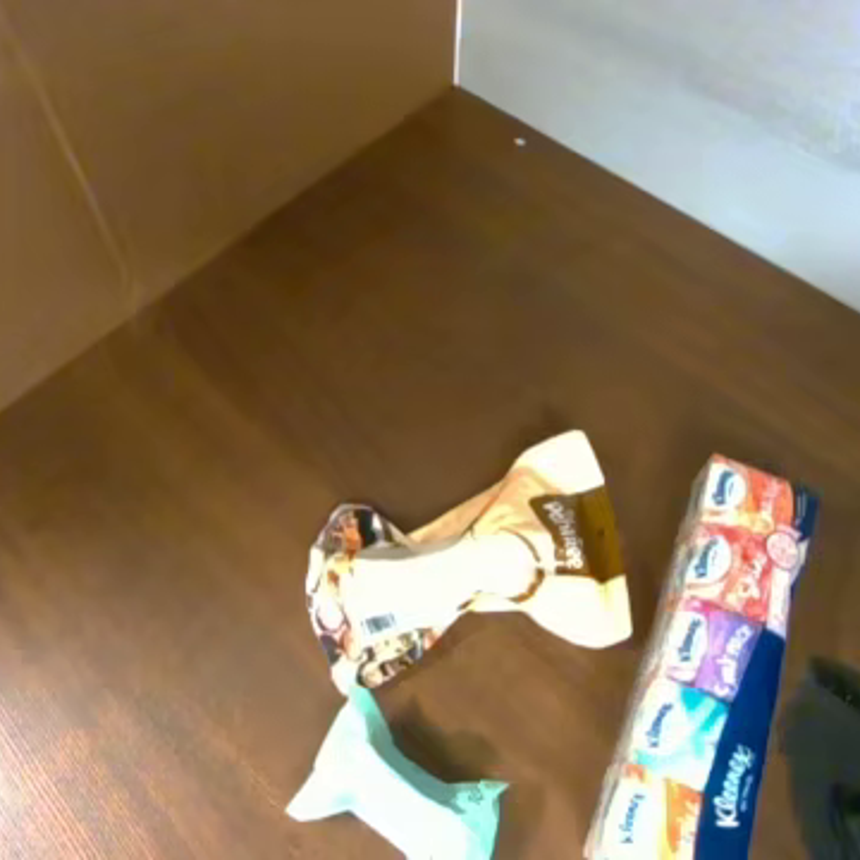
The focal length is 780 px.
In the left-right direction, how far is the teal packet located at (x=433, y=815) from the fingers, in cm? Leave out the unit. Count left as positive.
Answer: -1.6
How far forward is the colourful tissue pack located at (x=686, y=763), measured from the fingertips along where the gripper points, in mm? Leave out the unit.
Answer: 237
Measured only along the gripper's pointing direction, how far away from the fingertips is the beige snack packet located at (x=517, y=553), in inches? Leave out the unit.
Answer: 14.1
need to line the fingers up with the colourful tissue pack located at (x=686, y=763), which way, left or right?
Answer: right
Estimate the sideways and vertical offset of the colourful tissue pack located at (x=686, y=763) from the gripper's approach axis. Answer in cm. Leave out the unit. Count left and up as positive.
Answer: -15.8, -28.5
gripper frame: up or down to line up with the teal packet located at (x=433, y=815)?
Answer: down
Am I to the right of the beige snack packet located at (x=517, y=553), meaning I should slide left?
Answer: No
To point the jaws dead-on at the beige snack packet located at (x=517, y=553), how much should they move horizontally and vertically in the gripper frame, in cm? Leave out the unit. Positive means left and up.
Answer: -7.4, -22.8
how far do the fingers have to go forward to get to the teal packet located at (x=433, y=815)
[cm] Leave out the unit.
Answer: 22.3
